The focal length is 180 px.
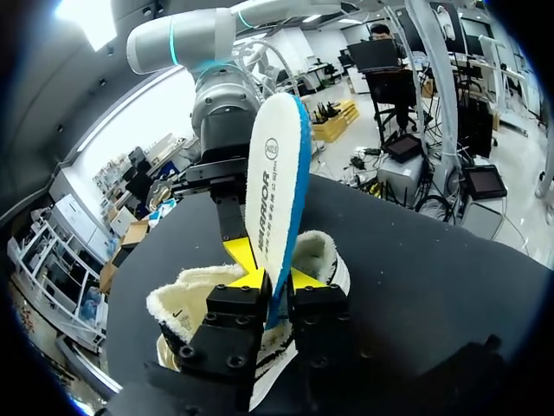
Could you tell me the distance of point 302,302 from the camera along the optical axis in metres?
0.076

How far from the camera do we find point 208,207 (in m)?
0.423

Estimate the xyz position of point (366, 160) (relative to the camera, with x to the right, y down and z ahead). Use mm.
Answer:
(800, -387, 1503)

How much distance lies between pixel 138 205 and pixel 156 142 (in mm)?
1569

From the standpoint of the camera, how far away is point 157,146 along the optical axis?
3.543 m

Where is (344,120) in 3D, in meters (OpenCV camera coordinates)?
(0.845, -1.077, 2.094)

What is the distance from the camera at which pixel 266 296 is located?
9.5cm

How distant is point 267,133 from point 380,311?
0.169 m

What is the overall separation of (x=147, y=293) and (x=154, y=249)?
0.159 m

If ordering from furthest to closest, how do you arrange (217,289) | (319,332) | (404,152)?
1. (404,152)
2. (217,289)
3. (319,332)

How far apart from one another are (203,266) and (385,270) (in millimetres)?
262

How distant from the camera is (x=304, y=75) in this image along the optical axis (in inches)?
180.24

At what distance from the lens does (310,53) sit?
448.6 centimetres

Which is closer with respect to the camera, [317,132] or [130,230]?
[130,230]

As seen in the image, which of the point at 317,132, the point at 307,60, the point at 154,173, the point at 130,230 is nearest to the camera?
the point at 130,230

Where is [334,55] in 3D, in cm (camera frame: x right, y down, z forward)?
(187.9, -496.0, 447.2)

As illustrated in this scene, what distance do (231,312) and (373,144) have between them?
6.512 feet

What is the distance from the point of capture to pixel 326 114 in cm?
201.7

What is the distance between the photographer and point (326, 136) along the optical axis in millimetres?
1991

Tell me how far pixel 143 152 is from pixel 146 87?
162.7 cm

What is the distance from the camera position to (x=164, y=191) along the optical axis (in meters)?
1.213

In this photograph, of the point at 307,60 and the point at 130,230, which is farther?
the point at 307,60

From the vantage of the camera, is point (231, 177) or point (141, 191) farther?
point (141, 191)
